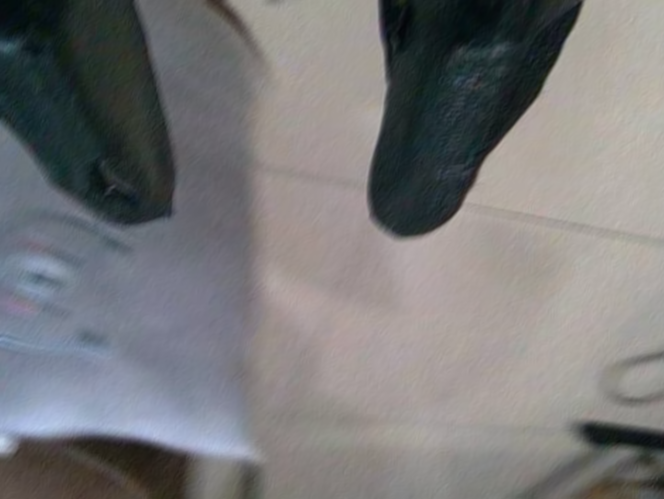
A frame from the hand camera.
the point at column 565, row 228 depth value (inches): 33
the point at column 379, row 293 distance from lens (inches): 35
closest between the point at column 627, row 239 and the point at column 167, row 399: point at column 167, row 399
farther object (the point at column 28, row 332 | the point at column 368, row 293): point at column 368, row 293
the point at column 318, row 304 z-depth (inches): 35
